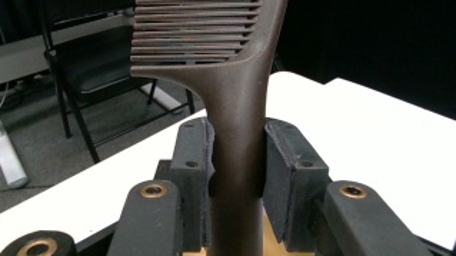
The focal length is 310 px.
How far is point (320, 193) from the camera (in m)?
0.081
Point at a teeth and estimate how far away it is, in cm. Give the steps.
Position in the image: (196, 12)
Edges: (135, 18), (256, 18)
Size in the image = 256 - 135 = 121 px
Actual size ≈ 4.0 cm
Depth = focal length · actual size / size in the image = 310 · 4.0 / 121 = 10.2 cm
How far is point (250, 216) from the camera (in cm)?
10.3
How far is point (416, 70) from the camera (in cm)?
97.0
